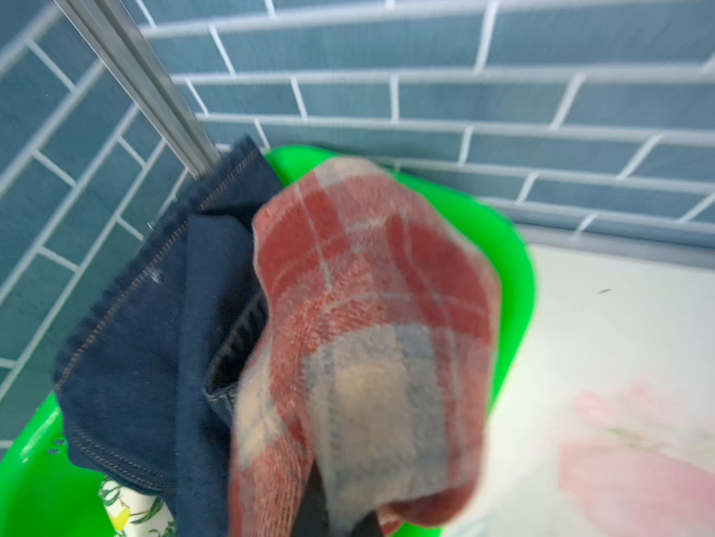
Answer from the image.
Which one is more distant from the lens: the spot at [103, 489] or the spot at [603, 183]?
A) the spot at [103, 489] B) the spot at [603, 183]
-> B
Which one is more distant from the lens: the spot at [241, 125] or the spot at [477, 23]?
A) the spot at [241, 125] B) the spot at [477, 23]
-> A
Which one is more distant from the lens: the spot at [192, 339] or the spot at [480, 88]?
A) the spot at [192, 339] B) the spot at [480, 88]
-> B
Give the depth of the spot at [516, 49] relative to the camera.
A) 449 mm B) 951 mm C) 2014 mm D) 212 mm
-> D
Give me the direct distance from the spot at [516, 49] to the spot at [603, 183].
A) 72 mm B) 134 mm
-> B
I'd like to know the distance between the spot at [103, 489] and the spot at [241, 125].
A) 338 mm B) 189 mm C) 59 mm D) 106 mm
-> A
